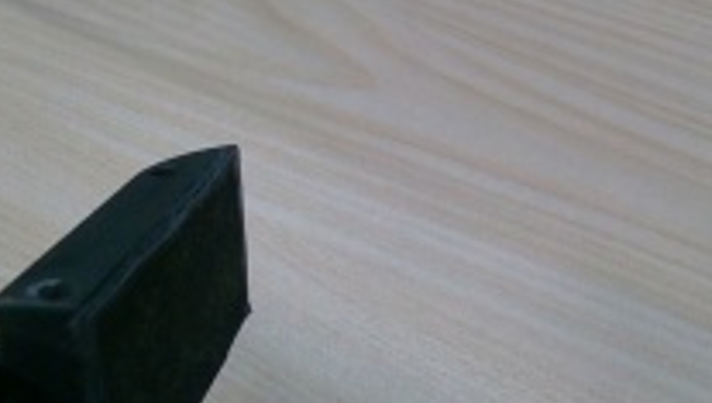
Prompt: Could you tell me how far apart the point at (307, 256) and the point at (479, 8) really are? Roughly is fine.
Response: 10 centimeters

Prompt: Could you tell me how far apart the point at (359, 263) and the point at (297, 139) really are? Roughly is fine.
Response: 4 centimeters

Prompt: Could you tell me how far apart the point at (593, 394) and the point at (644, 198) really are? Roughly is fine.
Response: 5 centimeters

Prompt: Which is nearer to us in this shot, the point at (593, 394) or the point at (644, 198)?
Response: the point at (593, 394)

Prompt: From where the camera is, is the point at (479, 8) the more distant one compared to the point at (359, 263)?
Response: yes

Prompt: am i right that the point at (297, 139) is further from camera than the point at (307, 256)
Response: yes

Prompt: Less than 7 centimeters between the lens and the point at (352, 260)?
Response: no

